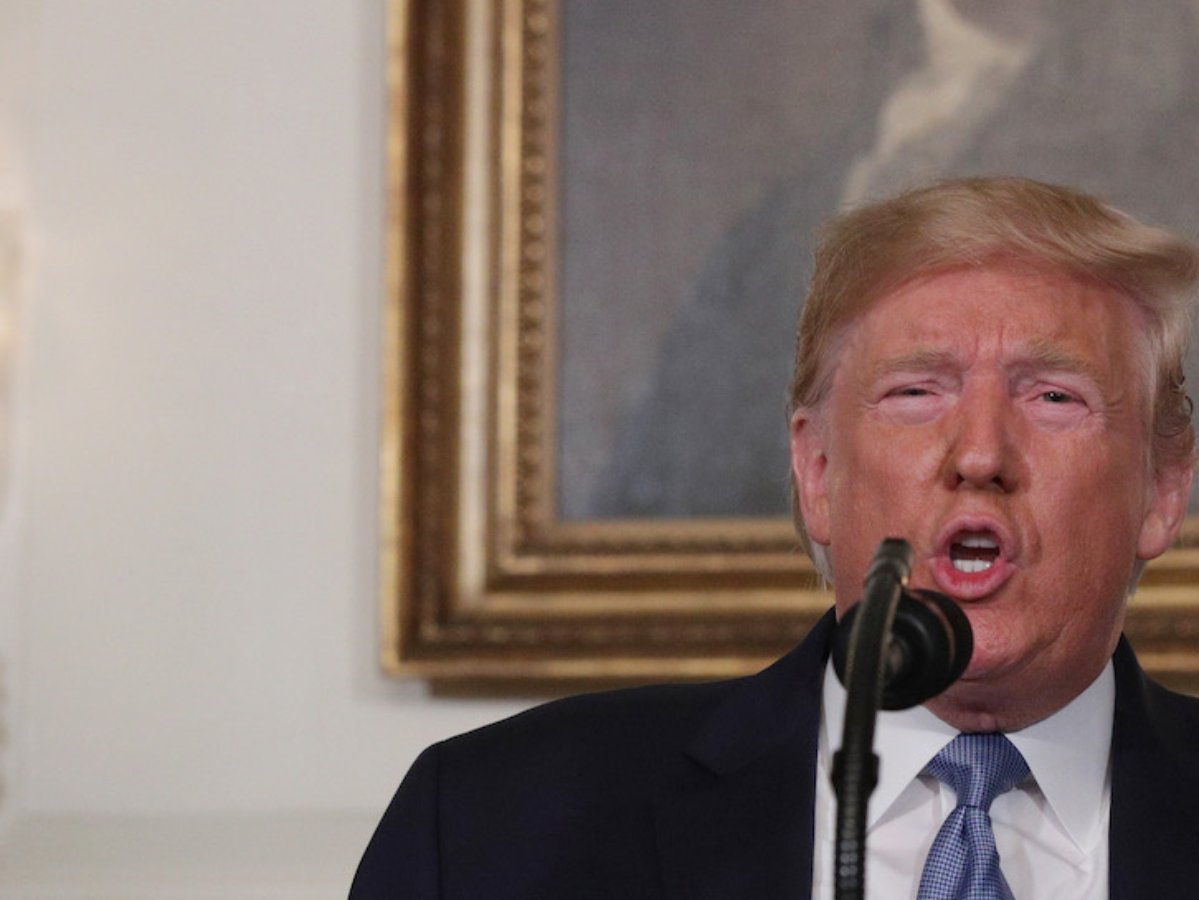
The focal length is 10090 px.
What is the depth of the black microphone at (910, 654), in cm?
419.2
